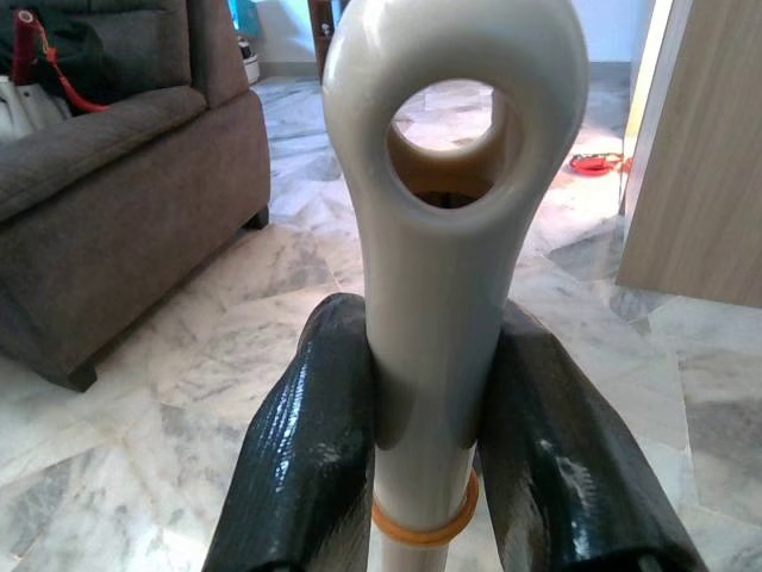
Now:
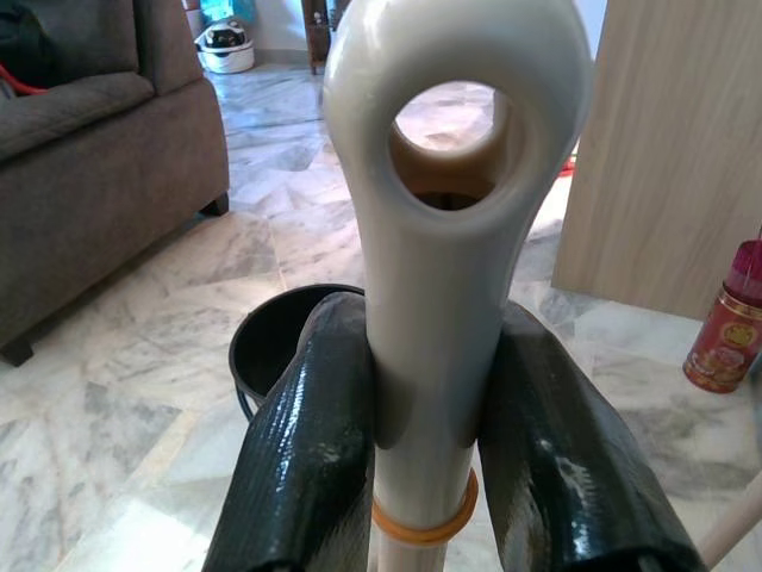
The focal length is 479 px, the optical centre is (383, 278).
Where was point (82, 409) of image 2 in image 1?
[162, 432]
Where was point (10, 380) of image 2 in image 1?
[78, 407]
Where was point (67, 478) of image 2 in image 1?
[162, 505]
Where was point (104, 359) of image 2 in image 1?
[173, 380]
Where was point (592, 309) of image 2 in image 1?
[662, 304]
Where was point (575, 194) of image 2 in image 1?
[645, 192]
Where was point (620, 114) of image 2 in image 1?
[699, 110]
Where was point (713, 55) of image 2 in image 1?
out of view
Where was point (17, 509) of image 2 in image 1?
[117, 540]
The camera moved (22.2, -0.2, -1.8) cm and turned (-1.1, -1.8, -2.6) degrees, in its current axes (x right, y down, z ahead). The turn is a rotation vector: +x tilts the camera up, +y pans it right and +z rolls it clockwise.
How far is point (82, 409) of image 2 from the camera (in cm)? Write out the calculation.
In image 1: (162, 432)
Lens distortion: small
Without the rotation = (162, 432) rotated by (1.1, 1.8, 2.6) degrees = (175, 410)
Shift in x = 175 - 82 = 93 px
Pixels from centre = 175 - 383 = -208 px
Depth = (focal length · move right - pixels from centre · move ahead) / shift = (479 · 22.2 - (-208) · (-1.8)) / 93 = (10633.8 - 374.4) / 93 = 10259.4 / 93 = 110.3 cm
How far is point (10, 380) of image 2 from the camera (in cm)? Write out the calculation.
In image 1: (78, 407)
Lens distortion: small
Without the rotation = (78, 407) rotated by (1.1, 1.8, 2.6) degrees = (95, 382)
Shift in x = 95 - 10 = 85 px
Pixels from centre = 95 - 383 = -288 px
Depth = (focal length · move right - pixels from centre · move ahead) / shift = (479 · 22.2 - (-288) · (-1.8)) / 85 = (10633.8 - 518.4) / 85 = 10115.4 / 85 = 119.0 cm
